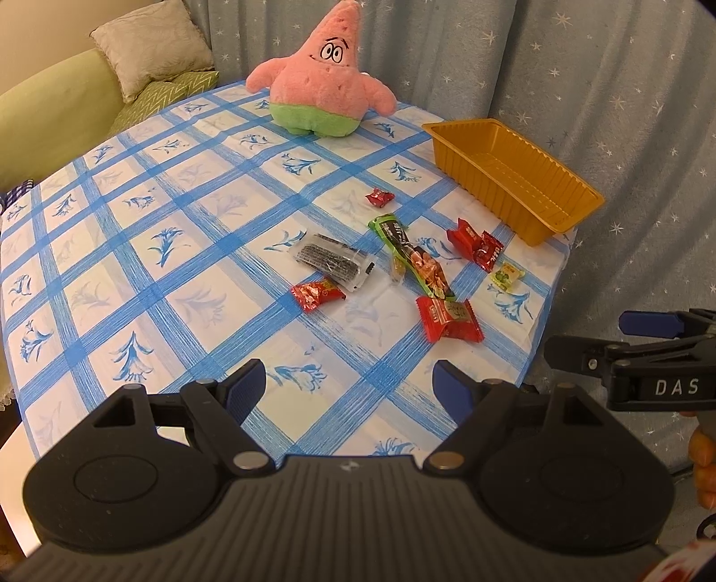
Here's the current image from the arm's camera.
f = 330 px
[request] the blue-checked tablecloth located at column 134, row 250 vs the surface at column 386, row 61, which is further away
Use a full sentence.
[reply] Of the blue-checked tablecloth located at column 134, row 250 and the surface at column 386, row 61, the one with the larger depth is the surface at column 386, row 61.
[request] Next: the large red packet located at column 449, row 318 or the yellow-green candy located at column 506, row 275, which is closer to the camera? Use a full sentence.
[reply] For the large red packet located at column 449, row 318 versus the yellow-green candy located at column 506, row 275, closer to the camera is the large red packet.
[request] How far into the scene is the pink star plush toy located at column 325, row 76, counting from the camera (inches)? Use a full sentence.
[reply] The z-distance from the camera to the pink star plush toy located at column 325, row 76 is 17.1 inches.
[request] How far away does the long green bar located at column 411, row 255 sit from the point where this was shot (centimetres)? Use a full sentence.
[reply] The estimated depth of the long green bar located at column 411, row 255 from the camera is 34.2 centimetres.
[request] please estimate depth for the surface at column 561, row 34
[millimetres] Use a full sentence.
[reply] The camera sees the surface at column 561, row 34 at a depth of 412 millimetres.
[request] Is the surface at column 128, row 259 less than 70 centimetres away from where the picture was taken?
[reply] yes
